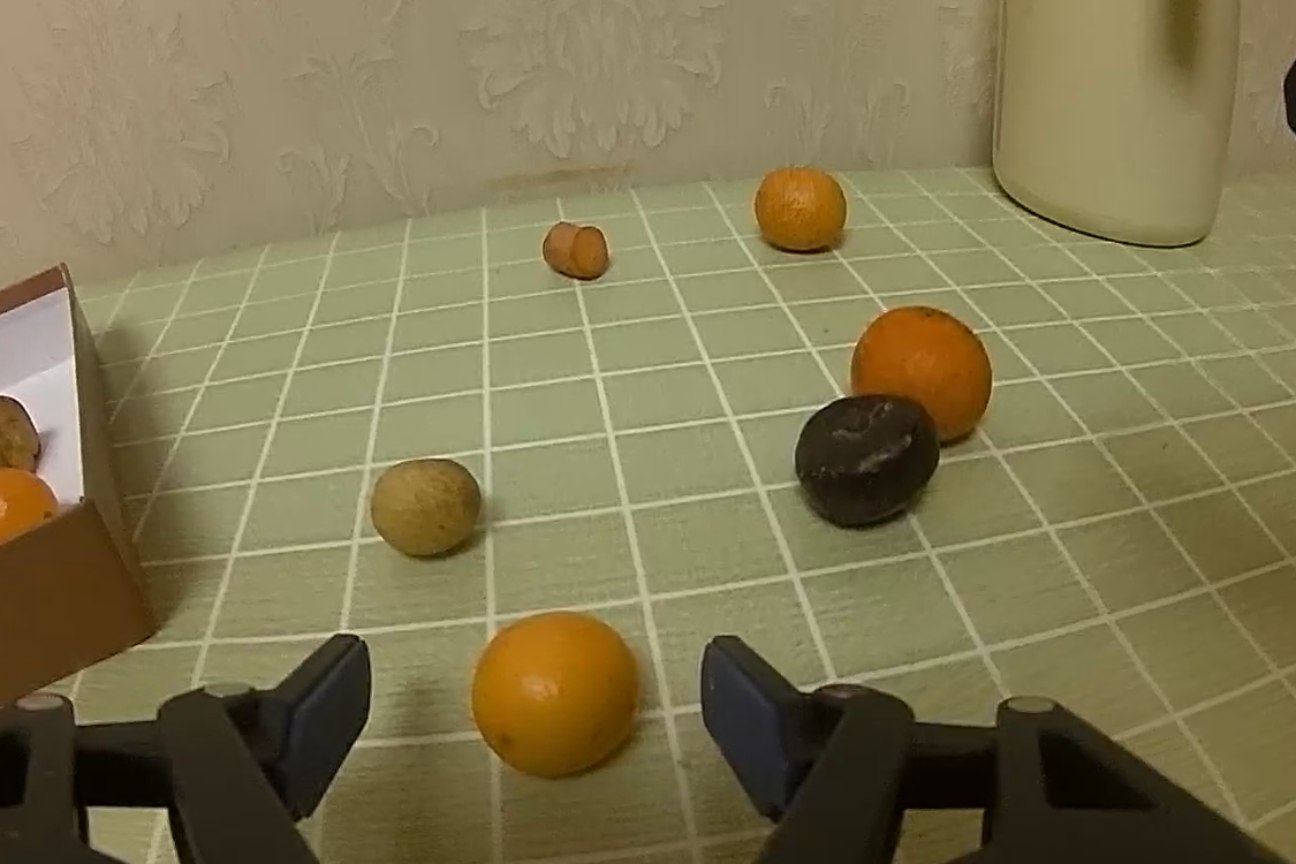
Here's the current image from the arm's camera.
Operator: Panning which way, left or right, would be sensible if you want the tan fruit at (425, 507) centred in the shot?
A: right
B: left
Robot: B: left
Operator: In a y-up frame laid over the photo, is the y component of the offset vector from the tan fruit at (425, 507) toward the small reddish fruit at (575, 248) positive or negative?
A: positive
B: negative
Robot: A: positive
